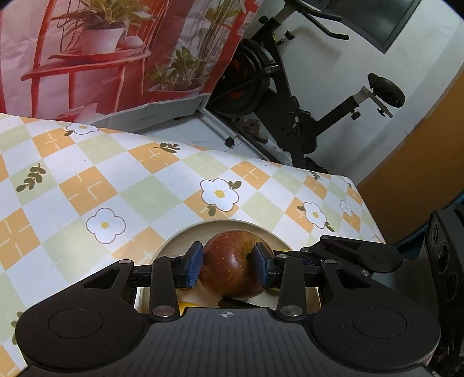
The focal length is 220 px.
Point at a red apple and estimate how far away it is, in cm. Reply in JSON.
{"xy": [228, 268], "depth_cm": 14.5}
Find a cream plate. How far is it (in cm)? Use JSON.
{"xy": [185, 236], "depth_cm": 20.8}
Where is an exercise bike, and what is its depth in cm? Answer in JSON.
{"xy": [293, 115], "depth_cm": 92.2}
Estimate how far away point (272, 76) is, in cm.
101.1
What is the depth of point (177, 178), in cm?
28.3
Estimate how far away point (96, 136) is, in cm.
26.5
